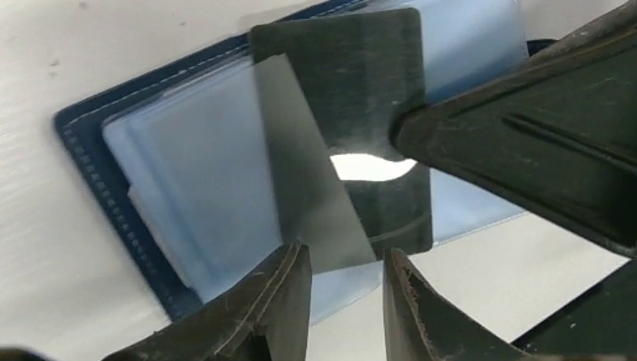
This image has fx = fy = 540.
Query: What's the distance to point <335, 28> from the camera position? Measure in centimetres. No need to be exact.
Result: About 17cm
Query: What is the distance between point <635, 297> and point <450, 196>, measured point to point? Measure in centimetres. No need to be exact.
Result: About 18cm
Query: What's the distance to point <505, 150> from the camera position? Measure in centimetres. No need to be exact.
Result: About 16cm
